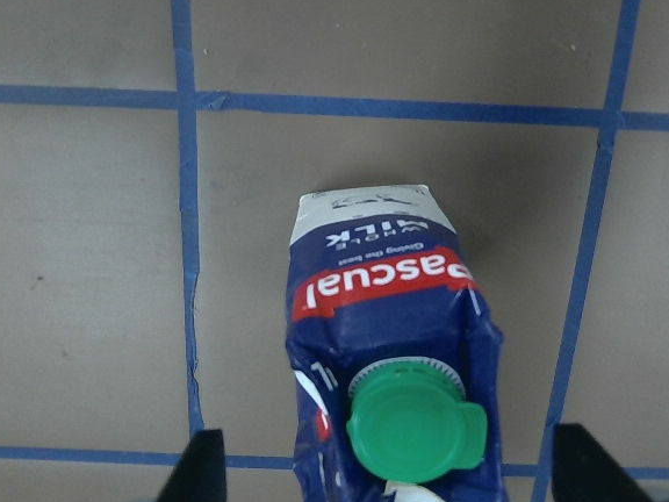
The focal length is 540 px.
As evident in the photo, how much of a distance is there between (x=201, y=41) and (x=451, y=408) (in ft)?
0.78

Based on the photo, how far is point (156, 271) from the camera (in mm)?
332

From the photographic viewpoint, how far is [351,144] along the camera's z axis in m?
0.31

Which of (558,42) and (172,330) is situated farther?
(172,330)

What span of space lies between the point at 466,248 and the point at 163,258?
0.601 feet

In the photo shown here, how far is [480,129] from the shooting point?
302mm

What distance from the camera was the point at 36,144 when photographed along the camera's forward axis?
0.31 meters

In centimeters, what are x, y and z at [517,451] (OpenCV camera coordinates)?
(12.5, 13.8, 37.0)

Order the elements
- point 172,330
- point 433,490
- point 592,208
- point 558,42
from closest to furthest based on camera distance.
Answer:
point 433,490 → point 558,42 → point 592,208 → point 172,330

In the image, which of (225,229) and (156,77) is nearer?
(156,77)

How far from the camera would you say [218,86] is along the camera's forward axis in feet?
0.97

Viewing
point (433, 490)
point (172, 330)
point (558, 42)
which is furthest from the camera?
point (172, 330)

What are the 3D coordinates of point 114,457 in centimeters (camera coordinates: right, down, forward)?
(-15.1, 14.2, 37.5)

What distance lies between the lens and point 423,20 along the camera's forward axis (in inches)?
11.23

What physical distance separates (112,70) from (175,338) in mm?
164

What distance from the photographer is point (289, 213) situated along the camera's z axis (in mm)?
319

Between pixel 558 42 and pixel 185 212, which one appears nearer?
pixel 558 42

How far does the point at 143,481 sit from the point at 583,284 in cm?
32.3

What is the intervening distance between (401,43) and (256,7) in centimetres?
7.9

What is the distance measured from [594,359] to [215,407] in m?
0.25

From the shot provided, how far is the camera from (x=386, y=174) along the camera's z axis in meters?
0.31

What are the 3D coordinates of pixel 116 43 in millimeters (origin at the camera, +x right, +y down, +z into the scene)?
(-117, -112, 291)

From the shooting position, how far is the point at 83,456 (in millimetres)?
375
